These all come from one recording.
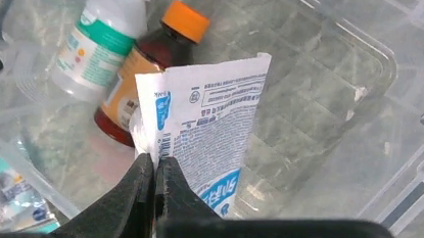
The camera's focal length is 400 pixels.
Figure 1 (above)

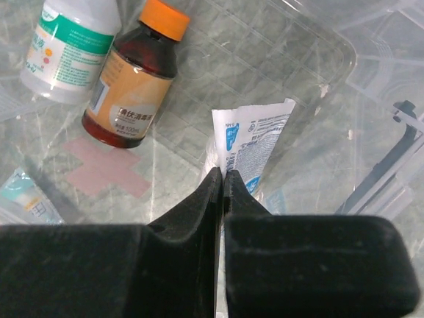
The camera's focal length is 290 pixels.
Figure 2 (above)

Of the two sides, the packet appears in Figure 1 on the left.
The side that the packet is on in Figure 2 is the left.
